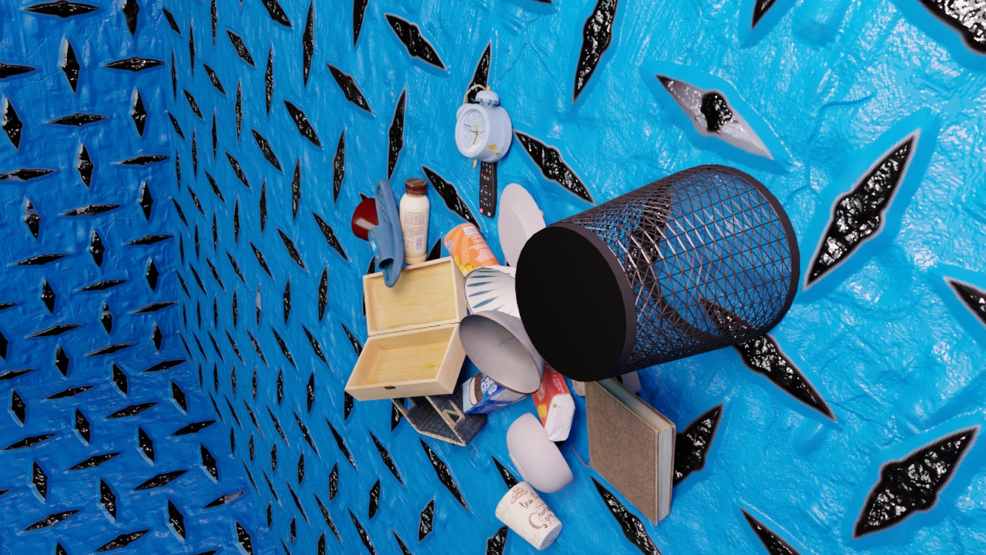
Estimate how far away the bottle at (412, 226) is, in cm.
133.7
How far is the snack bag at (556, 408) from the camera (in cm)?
110.4
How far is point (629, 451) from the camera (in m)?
0.98
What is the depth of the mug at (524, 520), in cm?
125.2
